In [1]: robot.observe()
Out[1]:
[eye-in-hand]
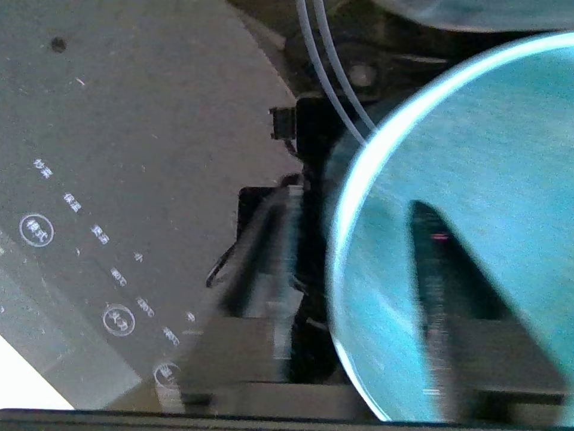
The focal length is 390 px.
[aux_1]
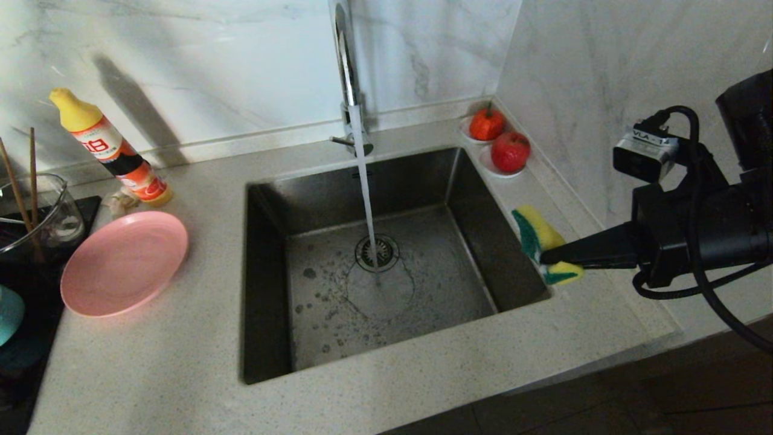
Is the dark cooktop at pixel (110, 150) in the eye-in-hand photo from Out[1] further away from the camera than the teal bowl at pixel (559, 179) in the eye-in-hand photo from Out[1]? Yes
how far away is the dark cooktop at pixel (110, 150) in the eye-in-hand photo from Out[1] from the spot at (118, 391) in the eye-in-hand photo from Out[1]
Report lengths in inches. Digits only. 5.1
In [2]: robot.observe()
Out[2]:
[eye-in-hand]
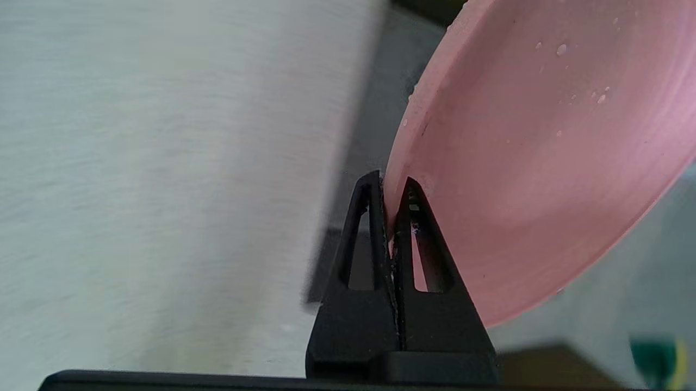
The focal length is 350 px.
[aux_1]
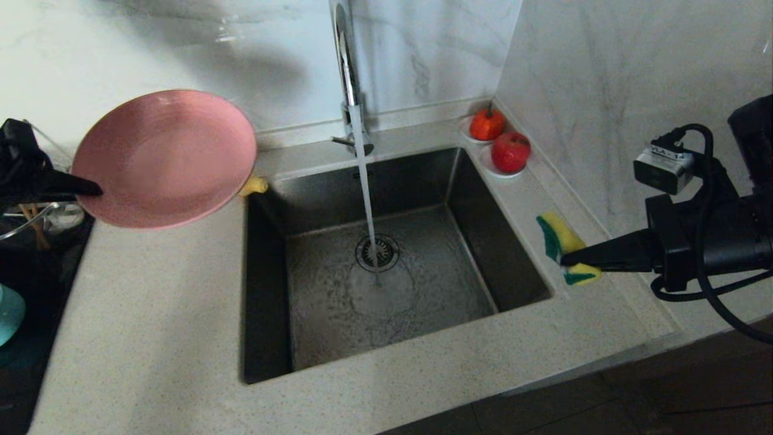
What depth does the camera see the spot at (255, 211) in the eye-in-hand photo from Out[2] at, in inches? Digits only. 14.2
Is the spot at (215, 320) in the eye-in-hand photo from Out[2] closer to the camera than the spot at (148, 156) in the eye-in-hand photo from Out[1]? No
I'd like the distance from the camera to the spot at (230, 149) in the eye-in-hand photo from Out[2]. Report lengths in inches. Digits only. 13.0
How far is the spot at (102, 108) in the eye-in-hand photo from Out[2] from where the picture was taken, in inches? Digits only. 10.9
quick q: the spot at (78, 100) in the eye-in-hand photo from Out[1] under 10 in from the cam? Yes
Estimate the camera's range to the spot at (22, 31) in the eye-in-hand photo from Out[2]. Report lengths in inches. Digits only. 9.5
